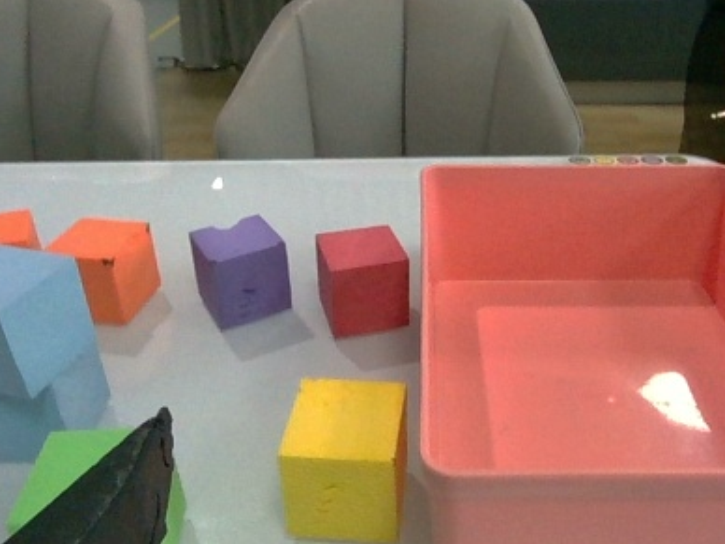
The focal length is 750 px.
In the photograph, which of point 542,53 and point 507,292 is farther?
point 542,53

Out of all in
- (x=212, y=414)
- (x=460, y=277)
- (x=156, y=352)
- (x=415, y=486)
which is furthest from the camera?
(x=460, y=277)

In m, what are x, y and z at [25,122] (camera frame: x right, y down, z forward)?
(-0.502, -0.223, 1.119)

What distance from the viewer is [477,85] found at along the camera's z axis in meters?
1.00

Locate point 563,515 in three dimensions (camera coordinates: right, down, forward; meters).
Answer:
(0.086, 0.104, 0.316)

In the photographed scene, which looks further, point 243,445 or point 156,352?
point 156,352

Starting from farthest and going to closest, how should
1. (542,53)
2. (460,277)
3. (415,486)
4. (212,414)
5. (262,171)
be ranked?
(542,53) → (262,171) → (460,277) → (212,414) → (415,486)

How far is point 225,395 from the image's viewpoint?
51.9 cm

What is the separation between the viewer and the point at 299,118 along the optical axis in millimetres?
1021

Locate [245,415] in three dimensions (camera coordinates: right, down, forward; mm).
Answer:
(-77, 96, 501)

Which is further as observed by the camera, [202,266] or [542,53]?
[542,53]

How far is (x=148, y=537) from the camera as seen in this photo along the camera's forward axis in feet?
0.30

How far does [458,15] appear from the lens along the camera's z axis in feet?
3.31

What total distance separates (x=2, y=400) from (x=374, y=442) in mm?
224

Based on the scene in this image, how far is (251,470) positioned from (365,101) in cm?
69.0

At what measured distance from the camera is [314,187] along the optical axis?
32.18 inches

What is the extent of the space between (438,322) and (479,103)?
0.51 m

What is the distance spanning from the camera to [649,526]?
0.32m

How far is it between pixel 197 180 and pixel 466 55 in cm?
41.0

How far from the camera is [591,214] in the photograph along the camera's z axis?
0.59 metres

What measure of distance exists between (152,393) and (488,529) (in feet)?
0.94

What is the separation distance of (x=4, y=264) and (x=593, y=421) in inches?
14.61

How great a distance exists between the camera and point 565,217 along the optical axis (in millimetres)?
590
